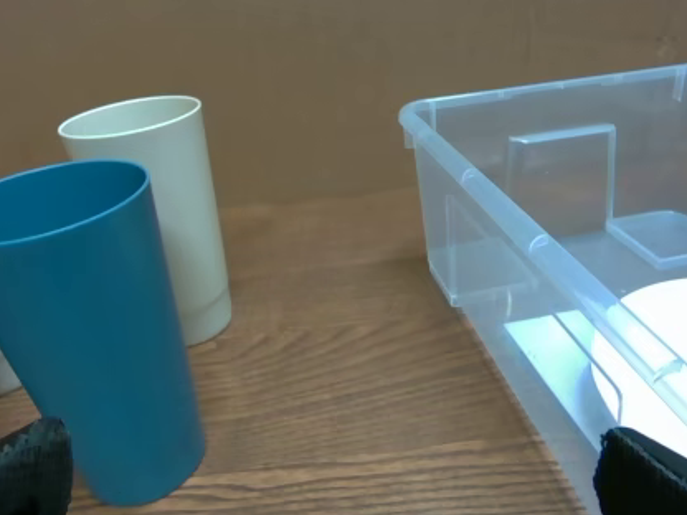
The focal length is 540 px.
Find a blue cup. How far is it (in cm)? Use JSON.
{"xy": [45, 238], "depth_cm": 19.9}
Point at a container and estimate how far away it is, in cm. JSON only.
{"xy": [643, 197], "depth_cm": 46.9}
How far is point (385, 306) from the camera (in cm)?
41.8
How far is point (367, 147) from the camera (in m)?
0.60
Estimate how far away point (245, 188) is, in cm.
61.3
